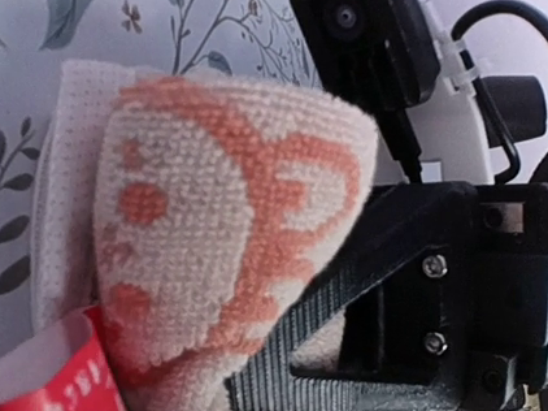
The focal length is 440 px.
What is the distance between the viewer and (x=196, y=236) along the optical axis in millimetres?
65

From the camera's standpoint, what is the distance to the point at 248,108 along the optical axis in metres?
0.066

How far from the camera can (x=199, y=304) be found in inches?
2.63

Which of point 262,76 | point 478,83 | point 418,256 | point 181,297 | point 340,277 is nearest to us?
point 181,297

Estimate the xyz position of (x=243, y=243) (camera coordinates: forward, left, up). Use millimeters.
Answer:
(67, 5, -6)

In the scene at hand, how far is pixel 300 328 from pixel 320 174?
1.16 inches

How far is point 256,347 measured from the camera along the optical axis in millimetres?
71

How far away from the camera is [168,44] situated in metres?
0.136

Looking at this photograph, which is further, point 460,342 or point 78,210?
point 460,342

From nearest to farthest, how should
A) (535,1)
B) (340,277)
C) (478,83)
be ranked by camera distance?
(340,277) < (478,83) < (535,1)

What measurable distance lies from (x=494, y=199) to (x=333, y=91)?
0.199 feet

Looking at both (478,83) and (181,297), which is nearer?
(181,297)

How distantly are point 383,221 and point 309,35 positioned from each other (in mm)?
67

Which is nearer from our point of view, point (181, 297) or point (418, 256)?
point (181, 297)

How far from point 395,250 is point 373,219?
1.1cm

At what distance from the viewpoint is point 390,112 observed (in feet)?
0.436

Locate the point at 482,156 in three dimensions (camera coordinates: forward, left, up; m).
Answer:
(0.136, -0.069, 0.016)

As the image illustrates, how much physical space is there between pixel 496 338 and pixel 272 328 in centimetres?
8.2

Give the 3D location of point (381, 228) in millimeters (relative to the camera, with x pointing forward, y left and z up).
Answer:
(102, -25, -5)

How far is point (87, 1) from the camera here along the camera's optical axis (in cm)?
9.9

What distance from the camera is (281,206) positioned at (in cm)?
6.9

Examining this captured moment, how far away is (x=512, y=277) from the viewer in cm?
11.3
